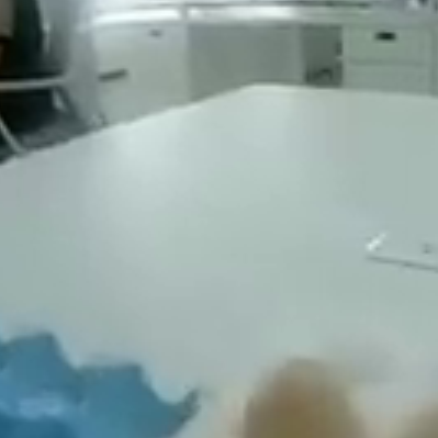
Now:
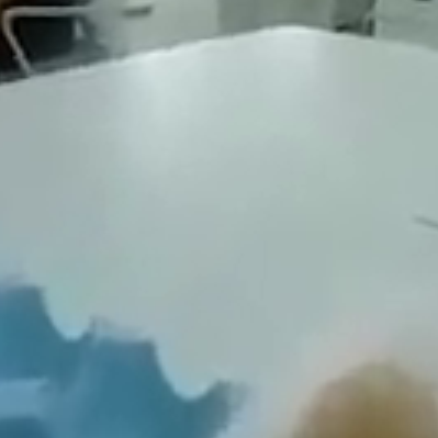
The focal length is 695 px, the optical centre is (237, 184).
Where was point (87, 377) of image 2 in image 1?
[92, 394]
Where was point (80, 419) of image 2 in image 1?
[94, 424]
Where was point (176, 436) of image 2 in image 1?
[166, 426]
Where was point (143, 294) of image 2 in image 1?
[136, 333]
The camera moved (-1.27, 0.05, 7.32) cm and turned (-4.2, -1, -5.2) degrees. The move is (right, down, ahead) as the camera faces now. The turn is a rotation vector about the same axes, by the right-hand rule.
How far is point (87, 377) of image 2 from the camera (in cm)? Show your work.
Match in image 1: (92, 394)
Lens distortion: too large to triangulate
Depth by eye ≈ 20.0 cm
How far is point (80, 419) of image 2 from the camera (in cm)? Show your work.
Match in image 1: (94, 424)
Lens distortion: too large to triangulate
Depth by eye ≈ 18.0 cm
